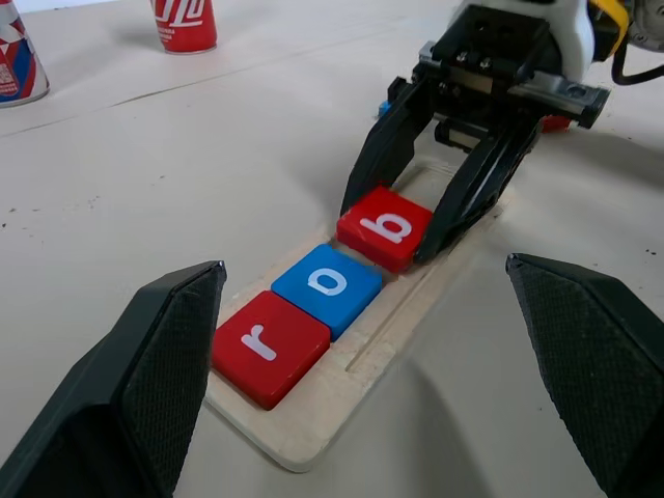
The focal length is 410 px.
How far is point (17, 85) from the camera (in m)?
0.285
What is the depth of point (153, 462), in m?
0.063
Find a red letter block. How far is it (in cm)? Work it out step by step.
Position in the image: (384, 227)
Endpoints: (349, 209), (417, 244)
Apparent span = √((417 - 349)² + (244 - 209)²) = 76 px
Actual span ≈ 3.2 cm
Distance from the camera = focal length · actual span / apparent span = 410 · 3.2 / 76 = 17.3 cm
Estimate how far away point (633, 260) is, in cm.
18.2
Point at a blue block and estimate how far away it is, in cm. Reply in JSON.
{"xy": [328, 284], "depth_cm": 15.4}
